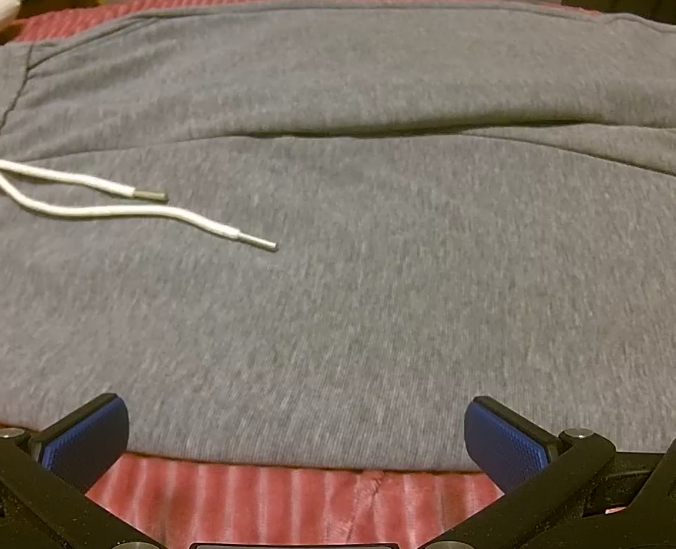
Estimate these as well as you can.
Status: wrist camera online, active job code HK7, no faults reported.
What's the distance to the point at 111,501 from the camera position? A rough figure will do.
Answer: 20 cm
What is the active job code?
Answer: The active job code is HK7.
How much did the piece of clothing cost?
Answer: Can't tell from the photo
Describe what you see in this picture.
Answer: A grey garment with white drawstrings lies on red striped fabric, with a gripper's black and blue fingers at the bottom of the view.
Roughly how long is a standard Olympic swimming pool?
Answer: 50 metres
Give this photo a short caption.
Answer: Grey garment beneath an open gripper
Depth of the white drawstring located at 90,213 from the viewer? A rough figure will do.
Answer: 32 cm
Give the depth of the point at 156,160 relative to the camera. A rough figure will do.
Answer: 36 cm
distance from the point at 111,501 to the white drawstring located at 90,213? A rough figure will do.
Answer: 19 cm
